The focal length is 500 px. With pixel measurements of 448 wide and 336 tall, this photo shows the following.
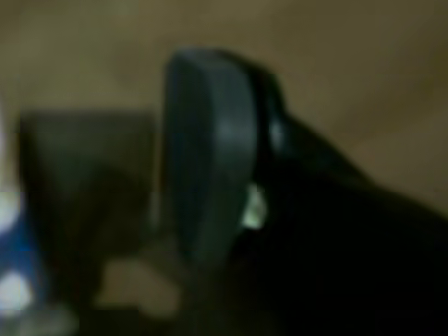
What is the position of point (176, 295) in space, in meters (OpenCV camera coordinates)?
(-0.014, 0.037, 0.152)

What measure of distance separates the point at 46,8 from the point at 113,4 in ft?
0.062

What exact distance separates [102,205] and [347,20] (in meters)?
0.086

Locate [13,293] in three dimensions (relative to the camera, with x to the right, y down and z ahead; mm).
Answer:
(-61, 38, 142)

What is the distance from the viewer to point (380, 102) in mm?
155

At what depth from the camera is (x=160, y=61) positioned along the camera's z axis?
0.139 meters

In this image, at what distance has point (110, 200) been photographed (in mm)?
143

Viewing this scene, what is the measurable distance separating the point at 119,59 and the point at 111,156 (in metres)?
0.028

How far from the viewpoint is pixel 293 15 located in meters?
0.147

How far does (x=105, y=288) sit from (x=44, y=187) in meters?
0.035

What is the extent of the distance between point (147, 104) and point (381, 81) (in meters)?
0.066

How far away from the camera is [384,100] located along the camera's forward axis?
15.6 centimetres

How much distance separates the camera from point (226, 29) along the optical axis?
143 millimetres

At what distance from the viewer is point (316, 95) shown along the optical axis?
0.497 ft

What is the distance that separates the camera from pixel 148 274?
5.87 inches

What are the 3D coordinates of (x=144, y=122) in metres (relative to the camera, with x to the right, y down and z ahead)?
(-0.022, -0.012, 0.140)

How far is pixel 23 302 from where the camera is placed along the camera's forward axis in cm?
14.3
